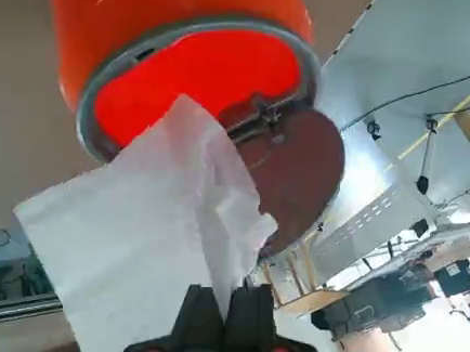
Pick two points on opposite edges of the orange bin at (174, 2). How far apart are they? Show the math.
Real size ≈ 15.5 cm
Edge pixels: (57, 37), (306, 9)
Size in pixels = √((306 − 57)² + (37 − 9)²) = 251 px
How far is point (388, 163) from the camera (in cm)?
247.5
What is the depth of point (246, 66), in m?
0.31
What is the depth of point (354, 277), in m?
2.75
